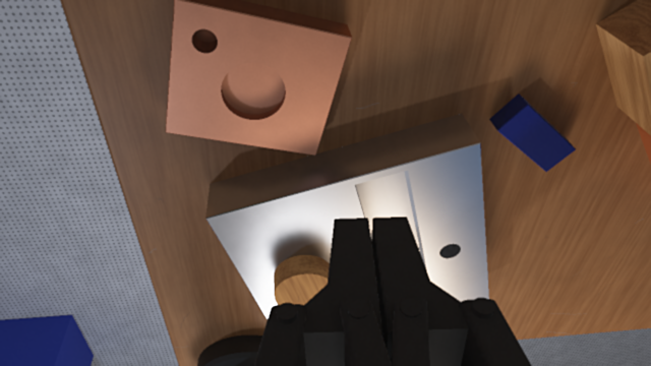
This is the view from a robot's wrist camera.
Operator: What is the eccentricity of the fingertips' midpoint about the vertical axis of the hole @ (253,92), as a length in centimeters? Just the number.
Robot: 4
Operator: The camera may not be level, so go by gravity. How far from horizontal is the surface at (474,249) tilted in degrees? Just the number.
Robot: 0
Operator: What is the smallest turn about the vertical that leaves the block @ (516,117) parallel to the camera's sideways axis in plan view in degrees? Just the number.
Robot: 40
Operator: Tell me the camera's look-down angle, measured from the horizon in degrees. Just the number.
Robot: 50
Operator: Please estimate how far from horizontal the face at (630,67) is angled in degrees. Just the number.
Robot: 90
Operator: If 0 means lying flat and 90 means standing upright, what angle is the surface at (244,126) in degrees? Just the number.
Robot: 0
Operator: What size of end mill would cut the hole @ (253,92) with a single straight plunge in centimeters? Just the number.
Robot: 3
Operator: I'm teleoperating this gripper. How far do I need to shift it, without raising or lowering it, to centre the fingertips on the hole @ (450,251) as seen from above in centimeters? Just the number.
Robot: 17
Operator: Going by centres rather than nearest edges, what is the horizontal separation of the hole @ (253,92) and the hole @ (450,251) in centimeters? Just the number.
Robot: 17
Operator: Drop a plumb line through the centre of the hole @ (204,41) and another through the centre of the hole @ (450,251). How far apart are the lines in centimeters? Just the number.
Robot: 21
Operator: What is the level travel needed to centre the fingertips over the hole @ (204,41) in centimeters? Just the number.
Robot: 6
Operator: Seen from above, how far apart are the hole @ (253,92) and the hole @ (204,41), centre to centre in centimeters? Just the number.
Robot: 4
